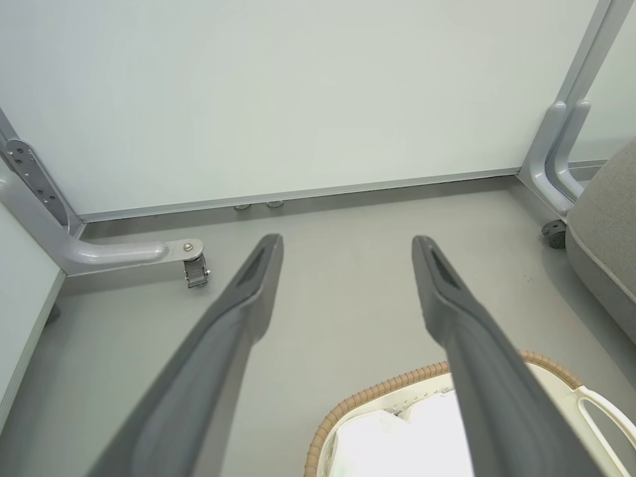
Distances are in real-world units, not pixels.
est. distance point column 362, row 123 to point column 385, row 306: 34.8 cm
point column 365, row 195 depth estimate: 81.8 cm
estimated depth of point column 159, row 101: 54.5 cm
